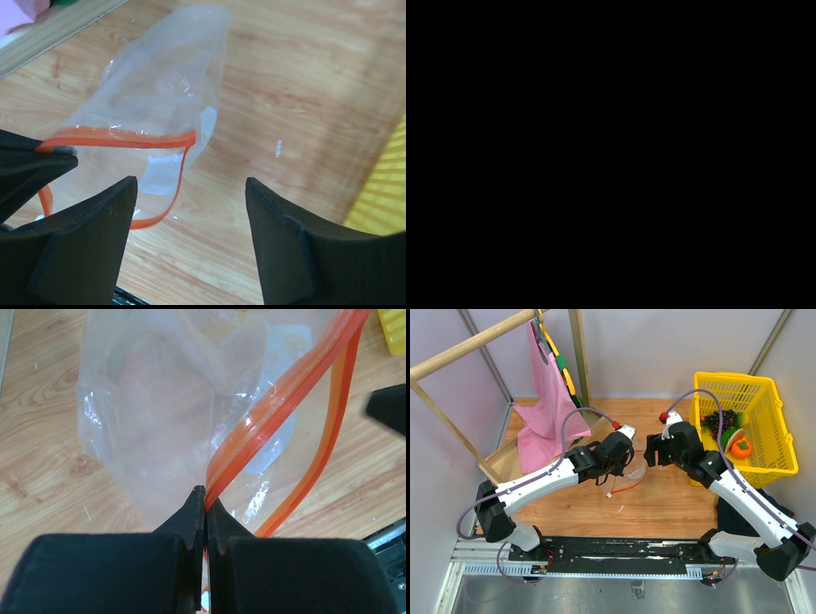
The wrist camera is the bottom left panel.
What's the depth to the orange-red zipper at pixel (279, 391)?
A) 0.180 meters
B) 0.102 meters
B) 0.102 meters
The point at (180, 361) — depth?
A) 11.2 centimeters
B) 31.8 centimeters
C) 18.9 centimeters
B) 31.8 centimeters
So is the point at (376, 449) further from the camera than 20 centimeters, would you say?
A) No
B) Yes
B) Yes
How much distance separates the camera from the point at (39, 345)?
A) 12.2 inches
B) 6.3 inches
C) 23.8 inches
A) 12.2 inches
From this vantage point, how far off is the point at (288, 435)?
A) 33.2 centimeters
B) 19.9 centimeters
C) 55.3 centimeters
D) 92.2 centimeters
A) 33.2 centimeters
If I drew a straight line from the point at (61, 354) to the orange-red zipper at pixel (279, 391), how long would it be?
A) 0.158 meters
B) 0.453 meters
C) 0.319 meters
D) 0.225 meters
C) 0.319 meters
